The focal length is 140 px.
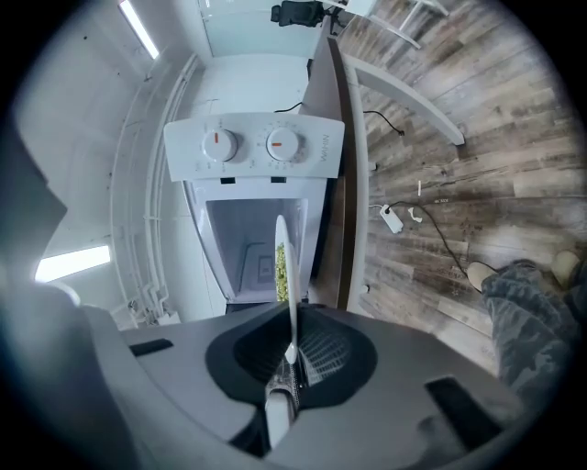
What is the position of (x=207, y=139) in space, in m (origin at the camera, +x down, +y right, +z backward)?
(-0.104, -0.097, -0.123)

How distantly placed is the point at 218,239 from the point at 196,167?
5.80 inches

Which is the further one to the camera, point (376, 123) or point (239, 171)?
point (376, 123)

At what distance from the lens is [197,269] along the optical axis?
2170mm

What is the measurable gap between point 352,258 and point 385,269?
3.293ft

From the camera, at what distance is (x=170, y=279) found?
206.4 centimetres

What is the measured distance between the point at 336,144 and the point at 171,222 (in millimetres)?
2908

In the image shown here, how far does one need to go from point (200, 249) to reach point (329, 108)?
265.1 centimetres

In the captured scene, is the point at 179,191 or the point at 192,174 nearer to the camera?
the point at 192,174

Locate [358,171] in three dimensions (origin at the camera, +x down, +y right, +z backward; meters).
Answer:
(-0.104, 0.107, -0.211)

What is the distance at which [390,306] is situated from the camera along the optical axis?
2.924 ft

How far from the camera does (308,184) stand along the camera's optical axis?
0.727 feet

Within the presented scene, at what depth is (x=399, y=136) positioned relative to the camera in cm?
71.9

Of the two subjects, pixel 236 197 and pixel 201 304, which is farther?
pixel 201 304

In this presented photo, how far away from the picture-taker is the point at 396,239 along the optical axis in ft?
2.860

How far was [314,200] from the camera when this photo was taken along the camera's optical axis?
0.241m

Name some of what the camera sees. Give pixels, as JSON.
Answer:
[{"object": "plate", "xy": [285, 275]}]

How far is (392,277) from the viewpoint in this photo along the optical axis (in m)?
0.906
